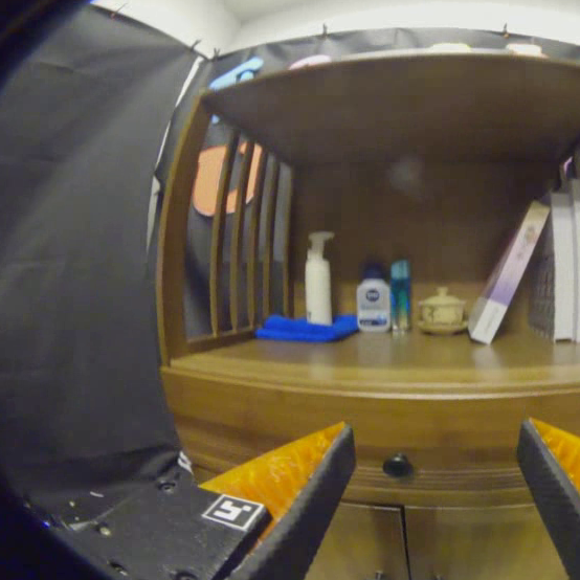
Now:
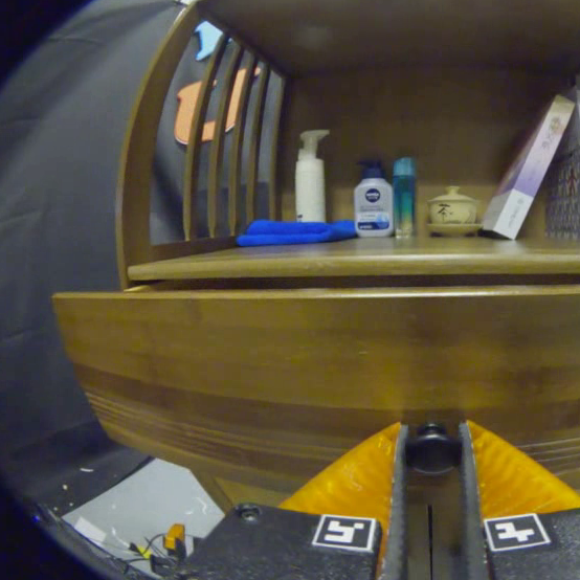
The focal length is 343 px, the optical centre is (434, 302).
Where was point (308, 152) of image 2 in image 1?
[316, 252]
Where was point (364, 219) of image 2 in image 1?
[365, 316]
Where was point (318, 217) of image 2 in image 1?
[325, 316]
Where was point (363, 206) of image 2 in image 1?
[364, 305]
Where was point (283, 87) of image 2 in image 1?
[292, 177]
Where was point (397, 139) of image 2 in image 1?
[395, 233]
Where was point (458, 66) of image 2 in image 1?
[449, 164]
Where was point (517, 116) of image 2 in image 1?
[502, 212]
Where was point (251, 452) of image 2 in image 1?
hidden
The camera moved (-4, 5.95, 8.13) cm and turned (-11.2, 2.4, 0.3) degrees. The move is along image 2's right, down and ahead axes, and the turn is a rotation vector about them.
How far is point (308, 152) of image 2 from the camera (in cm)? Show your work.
Same point in image 1: (316, 252)
Lens distortion: too large to triangulate
Estimated depth ≈ 45.0 cm
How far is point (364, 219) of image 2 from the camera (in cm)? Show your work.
Same point in image 1: (365, 316)
Lens distortion: too large to triangulate
Estimated depth ≈ 51.8 cm
